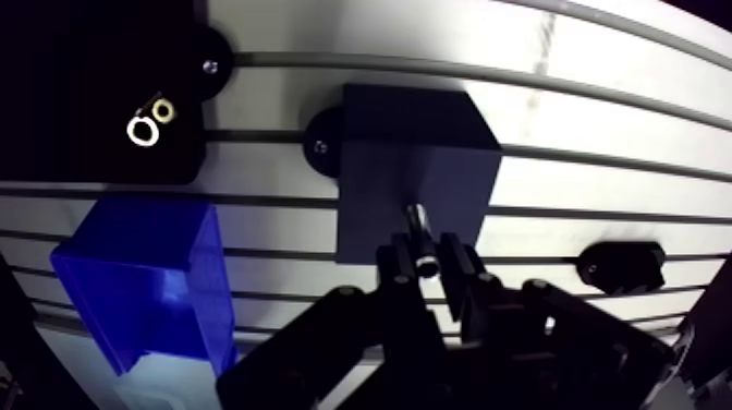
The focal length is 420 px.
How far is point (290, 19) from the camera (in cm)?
21.0
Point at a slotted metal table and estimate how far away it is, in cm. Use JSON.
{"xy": [610, 119], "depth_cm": 24.2}
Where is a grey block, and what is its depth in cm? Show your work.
Pixel: (414, 153)
Endpoints: (340, 173), (495, 181)
Size in the image = √((495 - 340)² + (181 - 173)²) = 155 px
Real size ≈ 7.2 cm
Depth = focal length × real size / size in the image = 420 × 7.2 / 155 = 19.5 cm
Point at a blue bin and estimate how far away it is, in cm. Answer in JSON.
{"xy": [163, 296], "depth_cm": 35.5}
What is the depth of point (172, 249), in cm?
23.4
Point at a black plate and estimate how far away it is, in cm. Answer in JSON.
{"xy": [75, 67], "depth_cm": 21.1}
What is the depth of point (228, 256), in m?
0.316
